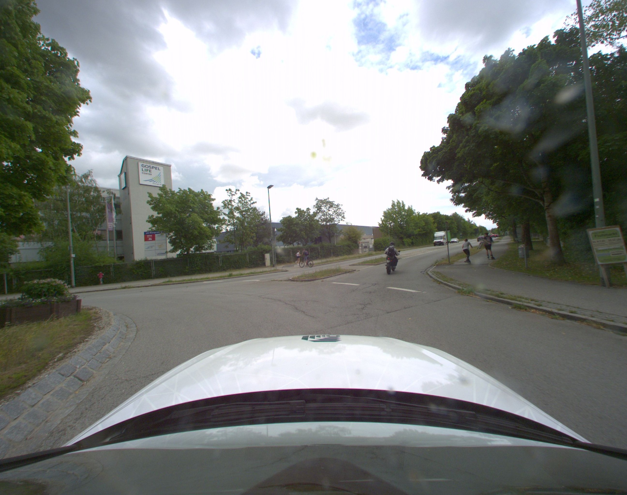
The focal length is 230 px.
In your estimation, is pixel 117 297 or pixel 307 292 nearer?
pixel 307 292

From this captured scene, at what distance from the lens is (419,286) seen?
8.60 metres

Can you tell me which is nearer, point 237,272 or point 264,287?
point 264,287

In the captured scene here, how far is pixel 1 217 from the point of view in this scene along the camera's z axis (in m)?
4.61

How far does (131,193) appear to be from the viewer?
34.2 meters

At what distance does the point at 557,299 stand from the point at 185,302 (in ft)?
35.0

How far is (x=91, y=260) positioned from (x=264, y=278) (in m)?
16.8

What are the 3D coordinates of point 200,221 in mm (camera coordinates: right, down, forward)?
(-11183, -2313, 22399)

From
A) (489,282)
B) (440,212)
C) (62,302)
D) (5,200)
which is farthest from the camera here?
(440,212)

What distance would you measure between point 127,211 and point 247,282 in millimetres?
32872

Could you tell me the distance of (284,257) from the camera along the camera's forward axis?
29.5m

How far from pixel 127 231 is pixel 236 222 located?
21620 millimetres

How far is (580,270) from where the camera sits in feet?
26.4

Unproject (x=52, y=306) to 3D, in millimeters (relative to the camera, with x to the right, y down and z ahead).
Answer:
(-6325, 1410, 5591)

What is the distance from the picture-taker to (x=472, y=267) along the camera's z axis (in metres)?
12.4

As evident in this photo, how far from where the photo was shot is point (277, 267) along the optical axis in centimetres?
2354

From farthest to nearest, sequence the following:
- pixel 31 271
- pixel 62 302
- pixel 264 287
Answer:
pixel 31 271, pixel 264 287, pixel 62 302

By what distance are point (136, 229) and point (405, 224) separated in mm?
49982

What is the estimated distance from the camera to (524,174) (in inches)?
415

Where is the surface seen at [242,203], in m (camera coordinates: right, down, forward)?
(-9.31, -5.16, 29.10)

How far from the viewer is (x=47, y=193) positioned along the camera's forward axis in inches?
261

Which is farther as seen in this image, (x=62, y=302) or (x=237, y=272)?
(x=237, y=272)

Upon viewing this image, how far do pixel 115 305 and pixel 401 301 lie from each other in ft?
34.5
